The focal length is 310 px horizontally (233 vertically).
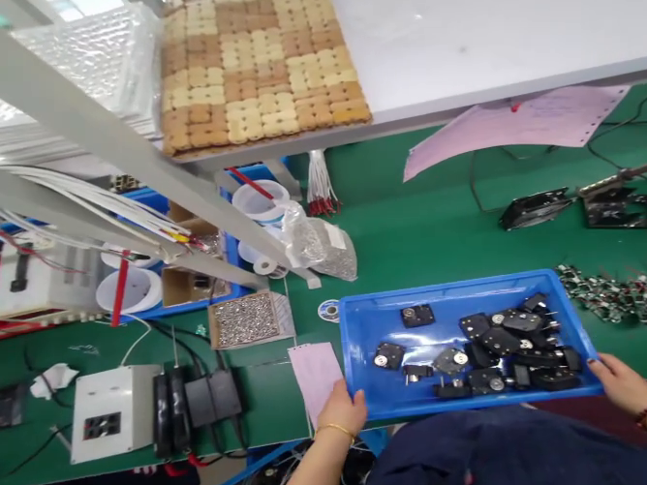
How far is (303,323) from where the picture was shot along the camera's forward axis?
27.41 inches

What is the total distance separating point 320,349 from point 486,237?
509 millimetres

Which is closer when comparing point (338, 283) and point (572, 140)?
point (572, 140)

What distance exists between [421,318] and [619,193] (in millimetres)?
553

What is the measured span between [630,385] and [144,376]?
2.902 feet

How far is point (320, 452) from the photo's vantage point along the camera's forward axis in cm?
38.2

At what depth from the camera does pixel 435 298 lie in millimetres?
606

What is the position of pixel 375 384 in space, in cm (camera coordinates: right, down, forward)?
(10.0, 37.2, 56.5)

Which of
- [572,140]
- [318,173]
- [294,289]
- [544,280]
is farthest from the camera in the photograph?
[318,173]

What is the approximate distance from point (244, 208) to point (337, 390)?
578 millimetres

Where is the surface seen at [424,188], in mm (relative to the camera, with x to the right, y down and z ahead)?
(265, -185, 805)

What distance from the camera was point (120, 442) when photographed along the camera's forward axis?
613mm

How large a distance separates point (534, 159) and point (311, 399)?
34.97 inches

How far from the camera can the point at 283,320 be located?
655mm

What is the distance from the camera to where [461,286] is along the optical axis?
578 mm

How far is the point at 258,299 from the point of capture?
680mm

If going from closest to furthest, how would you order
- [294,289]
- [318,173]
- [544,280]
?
[544,280]
[294,289]
[318,173]

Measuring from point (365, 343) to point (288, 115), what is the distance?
0.528 metres

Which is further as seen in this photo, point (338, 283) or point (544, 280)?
point (338, 283)

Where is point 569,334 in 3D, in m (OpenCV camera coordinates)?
(0.445, 0.221, 0.471)

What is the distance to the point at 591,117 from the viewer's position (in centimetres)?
30.7

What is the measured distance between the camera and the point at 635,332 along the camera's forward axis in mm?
472
